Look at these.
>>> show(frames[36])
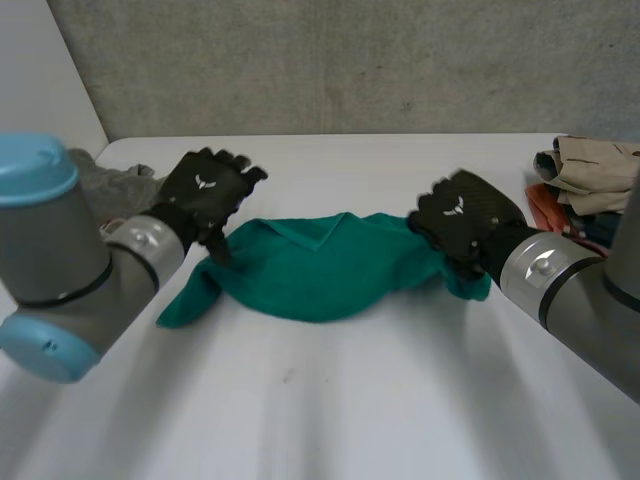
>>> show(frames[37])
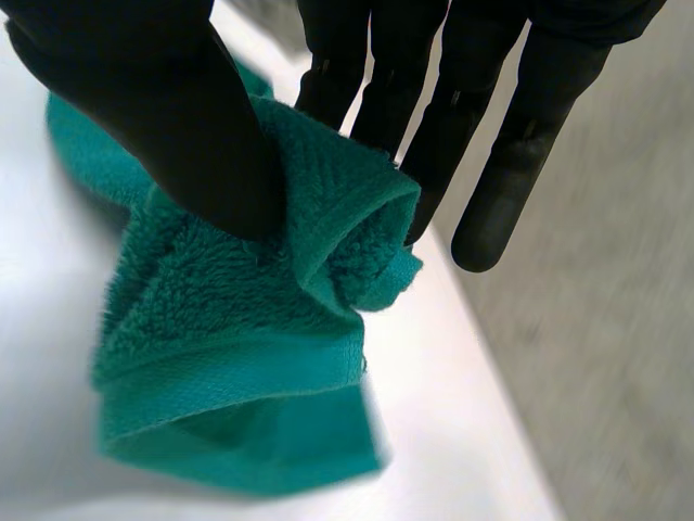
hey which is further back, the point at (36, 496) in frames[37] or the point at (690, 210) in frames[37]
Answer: The point at (690, 210) in frames[37]
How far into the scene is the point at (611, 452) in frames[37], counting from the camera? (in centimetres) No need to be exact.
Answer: 57 centimeters
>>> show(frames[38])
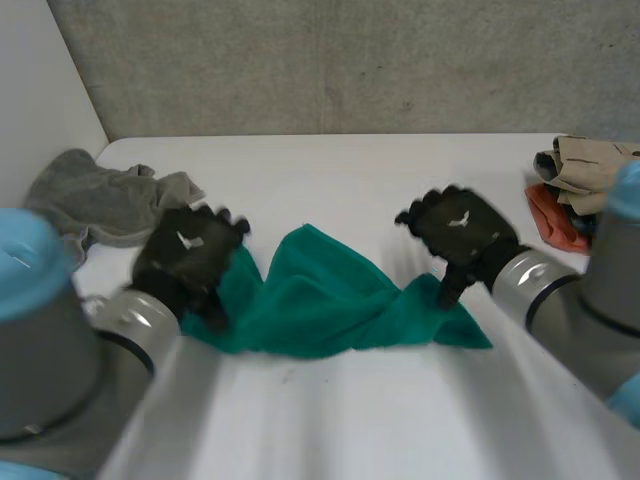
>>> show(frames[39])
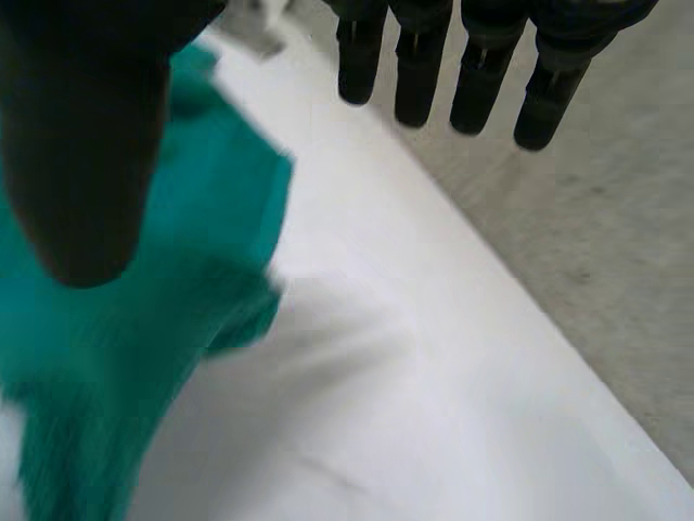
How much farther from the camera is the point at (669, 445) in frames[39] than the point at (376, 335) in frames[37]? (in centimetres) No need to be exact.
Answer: 11 centimeters
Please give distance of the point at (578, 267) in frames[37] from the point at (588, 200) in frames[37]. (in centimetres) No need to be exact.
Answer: 10 centimeters
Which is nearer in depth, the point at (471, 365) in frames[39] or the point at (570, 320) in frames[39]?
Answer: The point at (471, 365) in frames[39]
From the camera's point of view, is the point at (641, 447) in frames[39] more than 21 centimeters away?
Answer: Yes
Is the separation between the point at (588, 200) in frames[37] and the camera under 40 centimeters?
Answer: No
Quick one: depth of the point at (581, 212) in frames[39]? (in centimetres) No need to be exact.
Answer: 60 centimeters
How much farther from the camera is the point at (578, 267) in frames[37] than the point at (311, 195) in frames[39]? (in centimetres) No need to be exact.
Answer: 20 centimeters
